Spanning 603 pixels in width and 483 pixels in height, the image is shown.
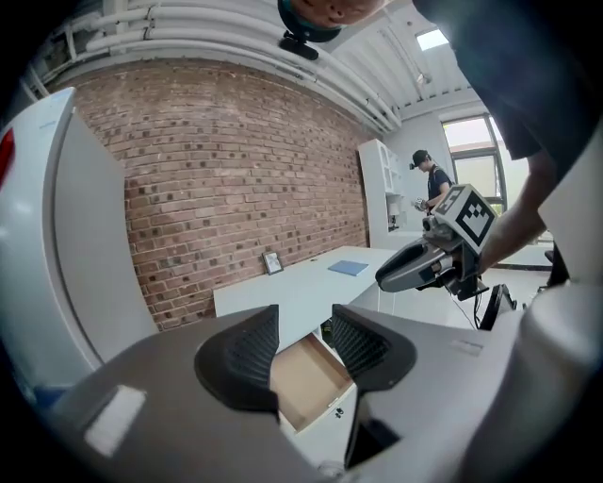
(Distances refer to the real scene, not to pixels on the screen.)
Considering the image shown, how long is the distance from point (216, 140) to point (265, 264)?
2.905 feet

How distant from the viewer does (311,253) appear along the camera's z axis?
4.021 feet

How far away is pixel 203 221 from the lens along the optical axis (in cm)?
69.7

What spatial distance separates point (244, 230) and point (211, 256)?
25.2 cm

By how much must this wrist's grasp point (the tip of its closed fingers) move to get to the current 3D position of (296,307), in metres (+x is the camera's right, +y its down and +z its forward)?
(-0.038, 0.225, 0.424)

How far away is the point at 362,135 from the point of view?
82.08 inches

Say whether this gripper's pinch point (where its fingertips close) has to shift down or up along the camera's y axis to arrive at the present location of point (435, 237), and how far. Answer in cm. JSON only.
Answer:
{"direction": "up", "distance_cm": 5.4}

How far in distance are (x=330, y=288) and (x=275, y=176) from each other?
854mm

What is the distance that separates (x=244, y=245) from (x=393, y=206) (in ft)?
7.092

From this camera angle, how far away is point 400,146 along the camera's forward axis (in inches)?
76.18

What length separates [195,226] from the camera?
666 millimetres

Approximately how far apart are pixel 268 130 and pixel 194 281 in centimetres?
118.4

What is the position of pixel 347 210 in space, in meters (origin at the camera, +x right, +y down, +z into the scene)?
(0.512, -0.320, 1.615)

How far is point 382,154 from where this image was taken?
72.32 inches

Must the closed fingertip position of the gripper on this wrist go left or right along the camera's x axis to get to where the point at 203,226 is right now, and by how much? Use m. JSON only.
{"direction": "left", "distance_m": 0.566}

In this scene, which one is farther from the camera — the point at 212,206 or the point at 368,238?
the point at 368,238

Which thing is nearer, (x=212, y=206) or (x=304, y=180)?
(x=212, y=206)

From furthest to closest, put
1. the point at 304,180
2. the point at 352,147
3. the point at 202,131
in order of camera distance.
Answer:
the point at 352,147
the point at 304,180
the point at 202,131

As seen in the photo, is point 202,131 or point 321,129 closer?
point 202,131

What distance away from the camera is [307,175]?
1.212m

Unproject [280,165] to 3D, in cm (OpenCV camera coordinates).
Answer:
(-18.3, -56.6, 102.9)

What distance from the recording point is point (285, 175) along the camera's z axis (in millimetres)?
1061

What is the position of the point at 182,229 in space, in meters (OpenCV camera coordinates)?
(-0.648, -0.044, 0.620)

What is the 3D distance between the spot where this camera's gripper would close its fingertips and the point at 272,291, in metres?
0.650

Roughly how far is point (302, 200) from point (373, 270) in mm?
782

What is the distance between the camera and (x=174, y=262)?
588 millimetres

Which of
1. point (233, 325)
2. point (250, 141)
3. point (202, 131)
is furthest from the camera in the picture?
point (250, 141)
